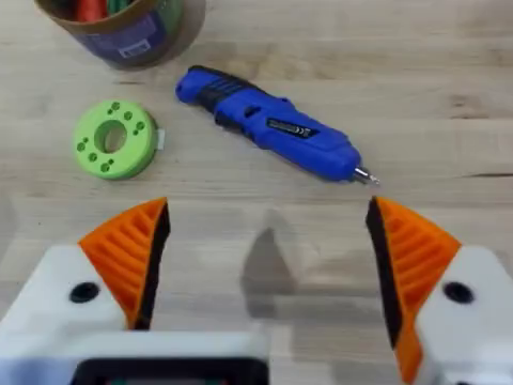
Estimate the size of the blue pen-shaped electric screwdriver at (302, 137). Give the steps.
Physical size ≈ 20.8 cm
Opposite edges: (183, 78), (367, 170)
Size in the image = √((367 - 183)² + (170 - 78)²) = 206 px
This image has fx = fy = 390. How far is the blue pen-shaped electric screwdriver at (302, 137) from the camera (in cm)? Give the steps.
Distance from the camera = focal length × physical size / size in the image = 390 × 20.8 / 206 = 39.4 cm
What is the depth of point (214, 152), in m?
0.423
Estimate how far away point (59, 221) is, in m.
0.429
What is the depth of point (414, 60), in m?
0.417
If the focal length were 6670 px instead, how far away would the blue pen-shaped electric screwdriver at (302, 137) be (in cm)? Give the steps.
Distance from the camera = focal length × physical size / size in the image = 6670 × 20.8 / 206 = 673.5 cm
